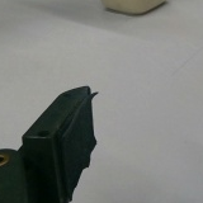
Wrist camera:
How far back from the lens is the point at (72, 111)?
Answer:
8.4 cm
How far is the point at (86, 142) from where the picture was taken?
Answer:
9.3 cm
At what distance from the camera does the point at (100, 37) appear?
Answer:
32.2 cm
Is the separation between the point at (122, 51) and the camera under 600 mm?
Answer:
yes
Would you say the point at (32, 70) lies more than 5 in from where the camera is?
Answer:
yes
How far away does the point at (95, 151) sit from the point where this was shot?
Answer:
18.1 cm
